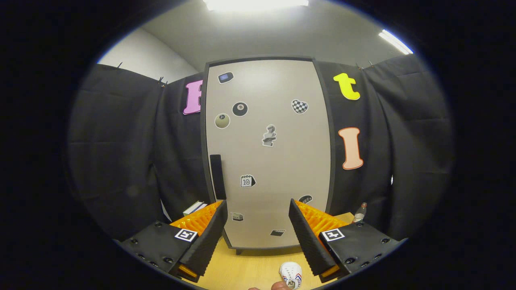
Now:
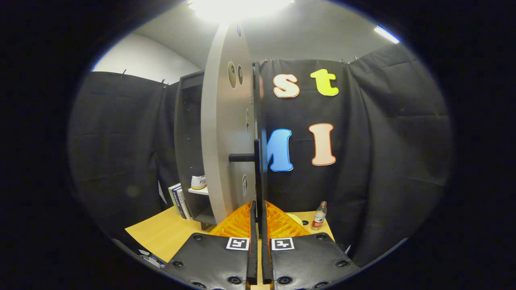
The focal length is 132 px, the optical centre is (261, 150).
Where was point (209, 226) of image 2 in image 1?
hidden
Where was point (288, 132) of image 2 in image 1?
hidden
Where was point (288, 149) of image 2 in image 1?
hidden
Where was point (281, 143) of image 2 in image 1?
hidden
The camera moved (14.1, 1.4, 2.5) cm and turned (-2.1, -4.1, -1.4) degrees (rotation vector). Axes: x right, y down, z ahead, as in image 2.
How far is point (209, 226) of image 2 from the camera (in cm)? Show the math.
In image 1: hidden, so can't triangulate
Depth: about 60.7 cm
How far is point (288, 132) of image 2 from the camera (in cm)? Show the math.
In image 1: hidden, so can't triangulate
Depth: about 79.2 cm
